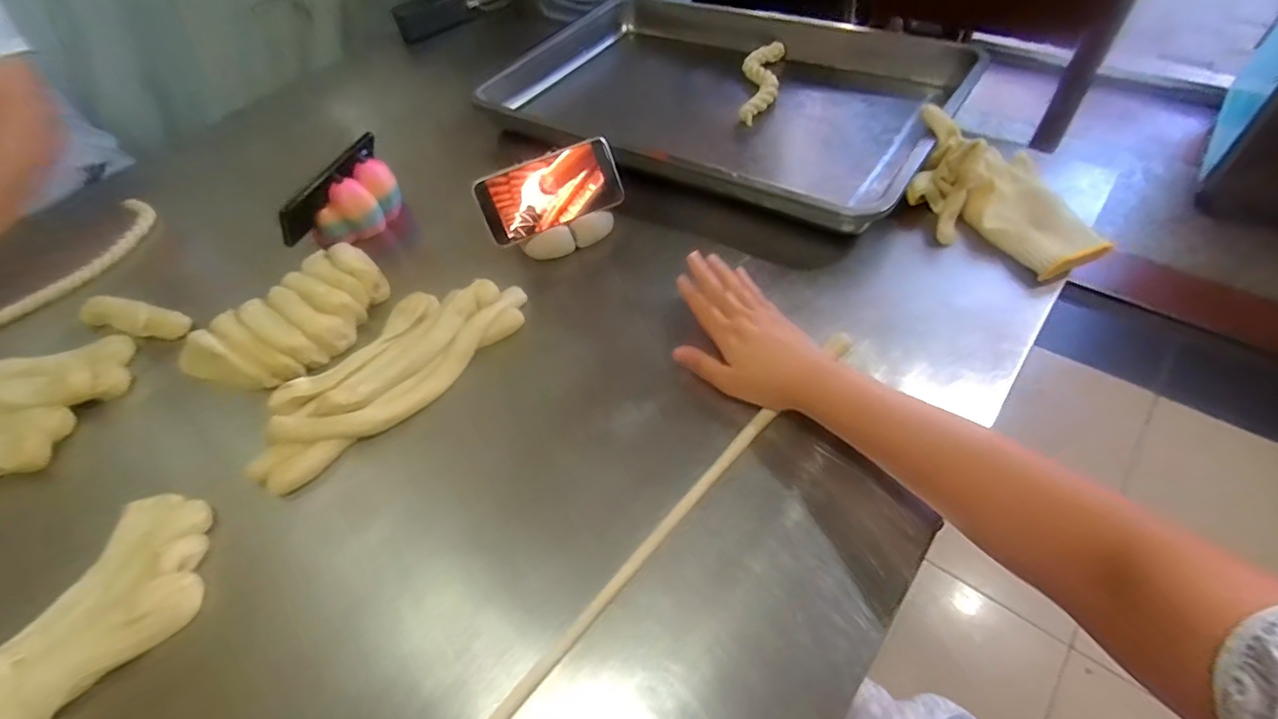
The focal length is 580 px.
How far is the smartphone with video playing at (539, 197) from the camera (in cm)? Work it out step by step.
Endpoints: (483, 215), (616, 167)
Physical size ≈ 15.6 cm
Size in the image = sqrt((616 - 483)^2 + (215 - 167)^2) = 141 px
Distance = focal length * physical size / size in the image = 580 * 15.6 / 141 = 64.2 cm
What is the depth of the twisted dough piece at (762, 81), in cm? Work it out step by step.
Endpoints: (764, 45), (751, 126)
Physical size ≈ 11.6 cm
Size in the image = sqrt((764 - 751)^2 + (126 - 45)^2) = 82 px
Distance = focal length * physical size / size in the image = 580 * 11.6 / 82 = 82.0 cm
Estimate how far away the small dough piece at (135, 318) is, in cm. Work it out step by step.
Endpoints: (82, 305), (189, 331)
Physical size ≈ 12.1 cm
Size in the image = sqrt((189 - 82)^2 + (331 - 305)^2) = 110 px
Distance = focal length * physical size / size in the image = 580 * 12.1 / 110 = 63.8 cm
